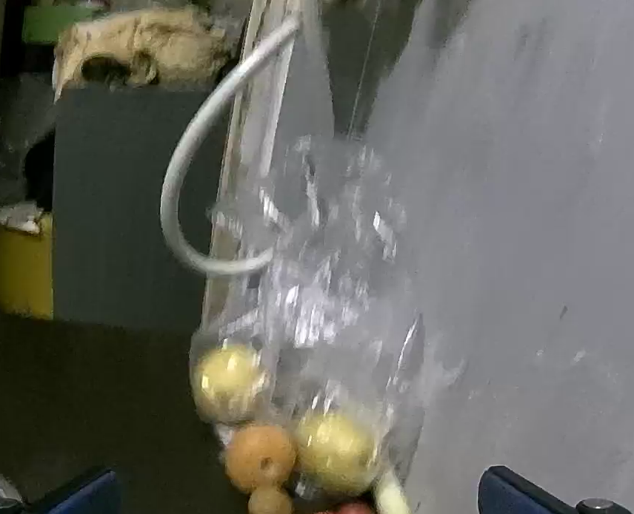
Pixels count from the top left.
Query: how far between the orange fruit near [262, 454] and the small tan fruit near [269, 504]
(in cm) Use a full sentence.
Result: A string stretched from the orange fruit near [262, 454] to the small tan fruit near [269, 504] would measure 3 cm.
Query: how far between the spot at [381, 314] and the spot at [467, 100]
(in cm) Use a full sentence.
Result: A string stretched from the spot at [381, 314] to the spot at [467, 100] would measure 16 cm.
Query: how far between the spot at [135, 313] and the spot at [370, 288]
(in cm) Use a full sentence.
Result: A string stretched from the spot at [135, 313] to the spot at [370, 288] would measure 95 cm.
